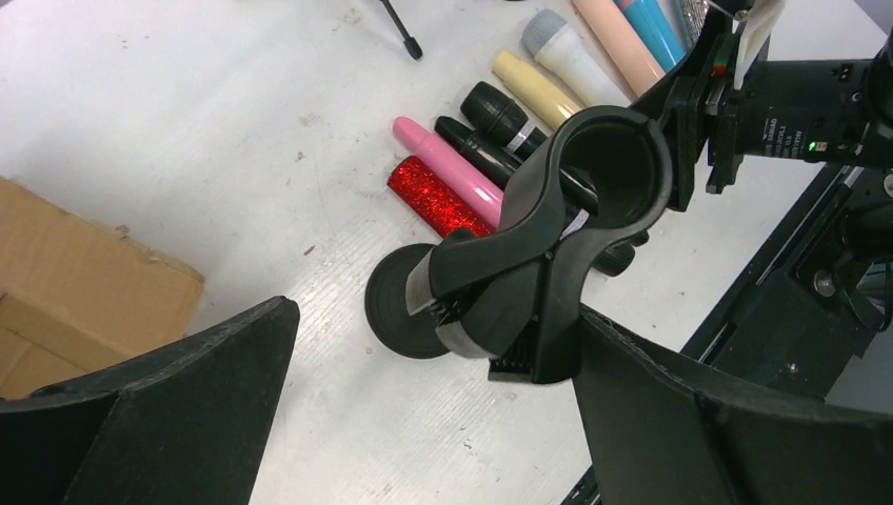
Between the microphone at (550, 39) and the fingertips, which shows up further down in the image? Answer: The fingertips
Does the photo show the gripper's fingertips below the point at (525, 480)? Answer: No
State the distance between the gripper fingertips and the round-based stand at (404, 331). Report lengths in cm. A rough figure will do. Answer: 28 cm
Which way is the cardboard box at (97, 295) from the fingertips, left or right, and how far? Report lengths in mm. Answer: Left by 200 mm
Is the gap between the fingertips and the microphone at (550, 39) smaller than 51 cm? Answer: Yes
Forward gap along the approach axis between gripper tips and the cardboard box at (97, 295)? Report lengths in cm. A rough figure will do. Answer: 7 cm
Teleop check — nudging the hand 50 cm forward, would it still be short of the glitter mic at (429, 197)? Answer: No
